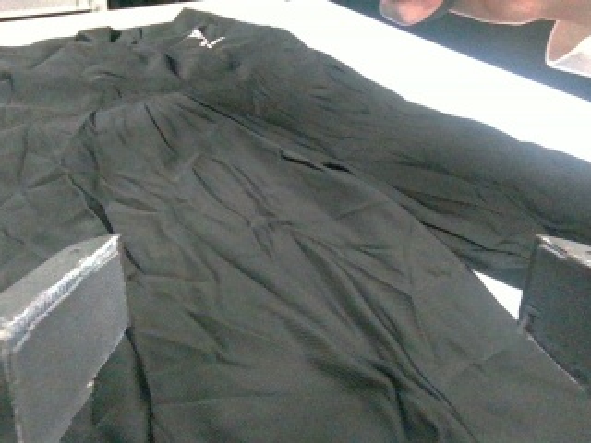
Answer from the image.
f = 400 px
**Question:** Does the point at 495,412 appear deeper in the image than the point at 207,176? True or false?
**Answer:** False

**Question:** i need the depth for the point at 265,290
Answer in meters. Number only.
**Answer:** 0.183

**Question:** Which object has the greater depth, the point at 93,119 or the point at 229,109?
**Answer:** point at 229,109

**Question:** Quick one: the point at 285,314 nearer the lens than the point at 562,165? True or false?
**Answer:** True

